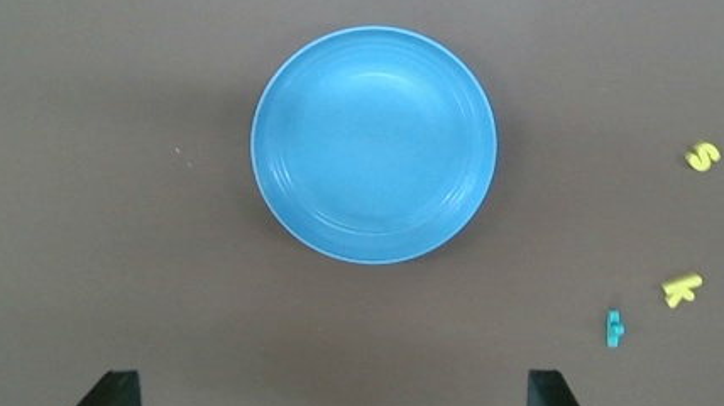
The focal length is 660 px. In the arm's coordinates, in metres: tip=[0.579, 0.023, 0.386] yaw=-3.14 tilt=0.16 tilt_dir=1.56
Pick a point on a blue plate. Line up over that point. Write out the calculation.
Blue plate: pixel (374, 126)
Where the gripper would land: (365, 98)
Gap right in the image ≈ 0.007 m
Gap up in the image ≈ -0.023 m
Image right, in the arm's axes = (cos(yaw), sin(yaw)) = (cos(-3.14), sin(-3.14)) = (-1.000, -0.002)
Image up, in the arm's axes = (-sin(yaw), cos(yaw)) = (0.002, -1.000)
Move = gap right × image right + gap up × image up = 0.007 × (-1.000, -0.002) + (-0.023) × (0.002, -1.000) = (-0.007, 0.023) m
Goal = tip + move = (0.579, 0.023) + (-0.007, 0.023) = (0.572, 0.046) m
Distance to move = √((-0.007)² + 0.023²) = 0.024 m
Lined up to begin with (within 0.02 m)? 0.024 ≥ 0.02, so no
